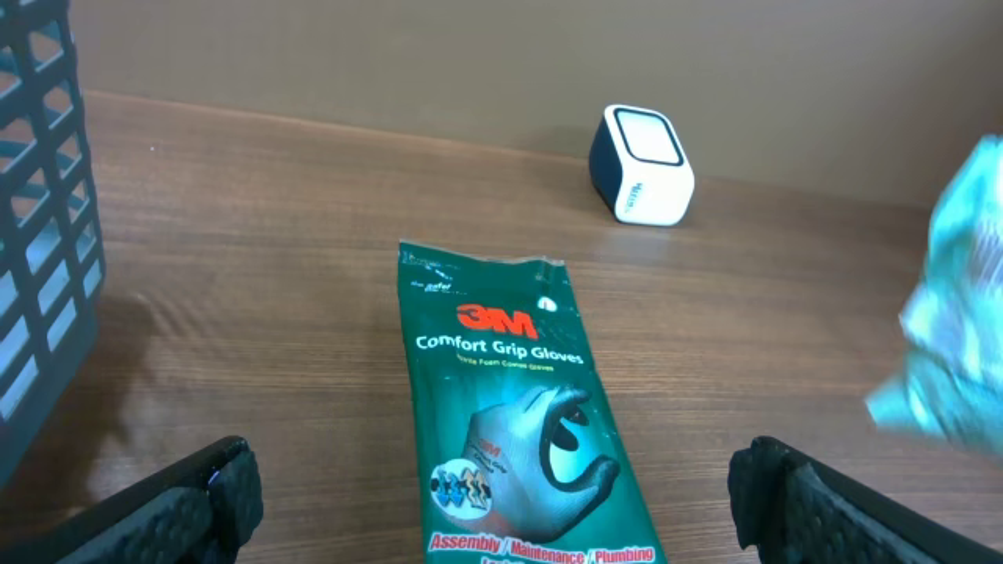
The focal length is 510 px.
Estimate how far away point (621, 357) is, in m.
0.380
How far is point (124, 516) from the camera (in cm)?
6.4
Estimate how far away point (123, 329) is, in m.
0.298
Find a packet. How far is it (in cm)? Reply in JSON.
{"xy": [530, 491], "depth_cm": 25.0}
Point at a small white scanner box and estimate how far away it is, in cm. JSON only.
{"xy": [638, 165], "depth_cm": 52.4}
